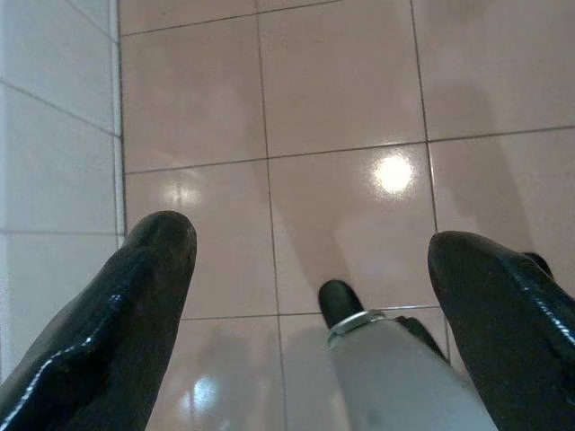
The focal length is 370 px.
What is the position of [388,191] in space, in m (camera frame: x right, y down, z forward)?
(0.176, -0.042, 0.654)

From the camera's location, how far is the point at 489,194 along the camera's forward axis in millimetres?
625

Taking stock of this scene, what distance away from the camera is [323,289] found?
0.664 metres

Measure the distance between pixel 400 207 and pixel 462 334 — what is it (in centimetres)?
58.5

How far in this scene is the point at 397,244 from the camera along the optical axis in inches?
25.52

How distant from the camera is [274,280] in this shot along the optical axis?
0.682 meters

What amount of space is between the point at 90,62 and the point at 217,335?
55.0 centimetres

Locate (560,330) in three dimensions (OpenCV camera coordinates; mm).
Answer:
(44, 19, 59)

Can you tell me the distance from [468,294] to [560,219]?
662mm

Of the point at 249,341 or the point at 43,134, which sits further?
the point at 249,341

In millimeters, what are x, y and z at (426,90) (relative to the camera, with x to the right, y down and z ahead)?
(243, -223, 652)

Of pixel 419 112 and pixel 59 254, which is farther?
pixel 419 112

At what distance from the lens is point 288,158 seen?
0.687 m

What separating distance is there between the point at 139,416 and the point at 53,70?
0.657m

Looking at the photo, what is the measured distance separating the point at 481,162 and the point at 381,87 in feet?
0.717

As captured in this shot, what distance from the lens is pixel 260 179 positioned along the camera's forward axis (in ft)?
2.277

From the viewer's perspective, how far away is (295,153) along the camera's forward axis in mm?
685

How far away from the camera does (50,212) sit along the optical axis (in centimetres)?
53.4

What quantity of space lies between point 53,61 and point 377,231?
59.5cm

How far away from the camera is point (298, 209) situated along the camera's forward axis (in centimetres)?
67.8
